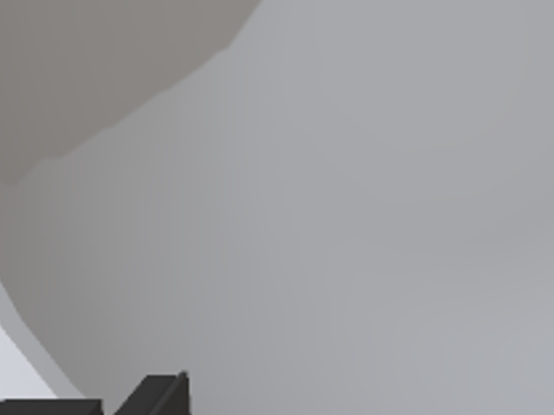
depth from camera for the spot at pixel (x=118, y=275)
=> 14.0cm
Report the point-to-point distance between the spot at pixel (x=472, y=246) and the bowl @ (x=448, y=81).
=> 2.8cm
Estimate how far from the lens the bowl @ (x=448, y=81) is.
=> 13.8cm
